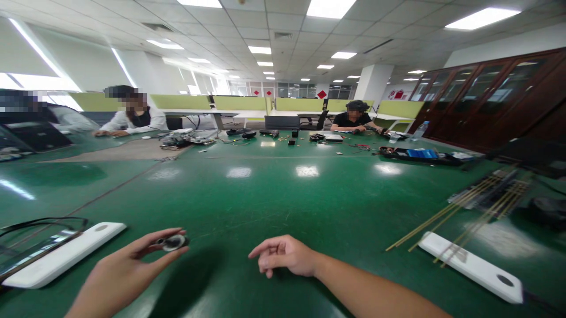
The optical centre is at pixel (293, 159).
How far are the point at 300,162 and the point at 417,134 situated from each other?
51.24 inches

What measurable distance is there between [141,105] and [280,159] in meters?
1.604

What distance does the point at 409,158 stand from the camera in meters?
0.876

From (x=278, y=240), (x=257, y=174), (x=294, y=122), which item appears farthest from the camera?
(x=294, y=122)

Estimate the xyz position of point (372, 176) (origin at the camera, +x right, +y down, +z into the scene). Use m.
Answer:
(0.393, 0.111, 0.687)

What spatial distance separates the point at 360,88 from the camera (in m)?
5.419

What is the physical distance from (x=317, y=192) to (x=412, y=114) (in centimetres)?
377.5

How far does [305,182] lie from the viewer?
0.624m

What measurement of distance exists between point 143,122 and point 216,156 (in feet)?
4.484

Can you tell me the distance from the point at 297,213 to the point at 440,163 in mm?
994

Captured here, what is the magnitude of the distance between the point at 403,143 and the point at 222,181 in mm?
1511

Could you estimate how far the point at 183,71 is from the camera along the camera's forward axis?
244.93 inches

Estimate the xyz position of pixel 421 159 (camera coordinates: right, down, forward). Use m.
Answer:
(0.810, 0.001, 0.867)

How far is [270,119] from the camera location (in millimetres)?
1719

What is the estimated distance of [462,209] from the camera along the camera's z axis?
0.491 m

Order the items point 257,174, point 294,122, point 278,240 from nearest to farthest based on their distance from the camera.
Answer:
point 278,240 → point 257,174 → point 294,122

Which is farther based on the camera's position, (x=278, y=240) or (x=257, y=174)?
(x=257, y=174)

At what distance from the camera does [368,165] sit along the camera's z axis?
80.0cm

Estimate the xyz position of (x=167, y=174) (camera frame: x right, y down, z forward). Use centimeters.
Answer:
(-61.8, 9.4, 66.9)

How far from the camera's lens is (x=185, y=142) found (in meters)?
0.998

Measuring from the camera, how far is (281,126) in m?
1.797

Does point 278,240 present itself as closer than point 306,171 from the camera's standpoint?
Yes
